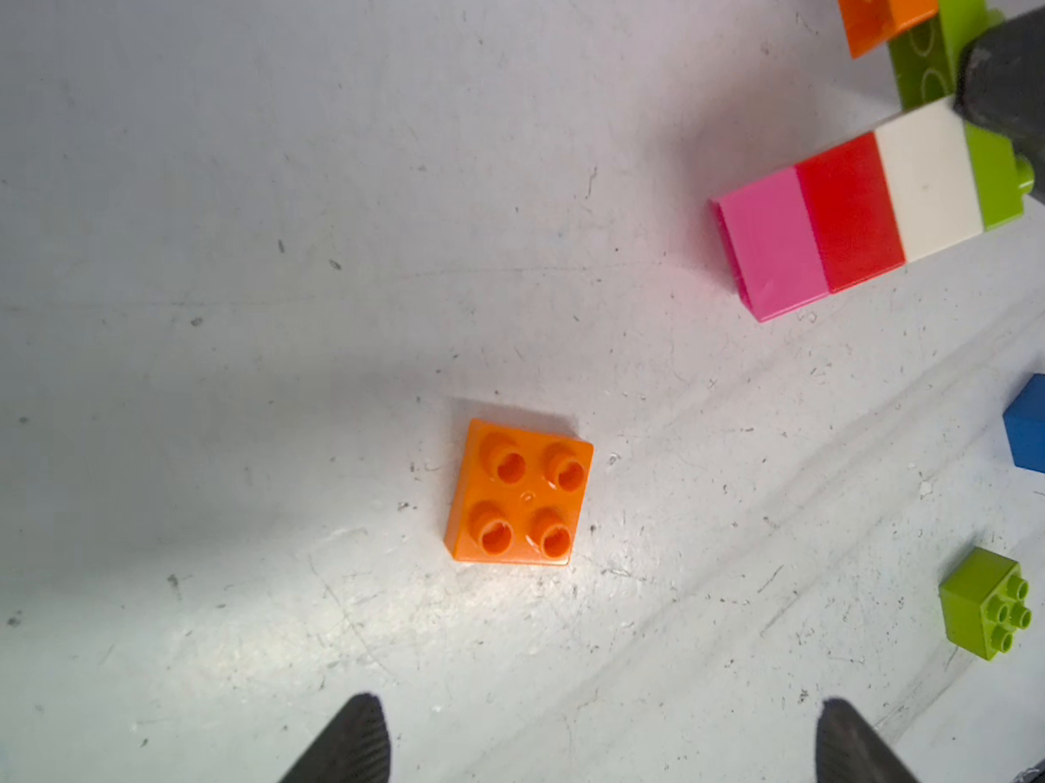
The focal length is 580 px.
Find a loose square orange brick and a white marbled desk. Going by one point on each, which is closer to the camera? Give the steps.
Loose square orange brick: pixel (518, 493), depth ≈ 14.4 cm
White marbled desk: pixel (108, 325), depth ≈ 10.8 cm
Comparison: 10.8 < 14.4
Closer to the camera: white marbled desk
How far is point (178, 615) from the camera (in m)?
0.121
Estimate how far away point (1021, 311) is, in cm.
26.5
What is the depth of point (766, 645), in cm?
21.3
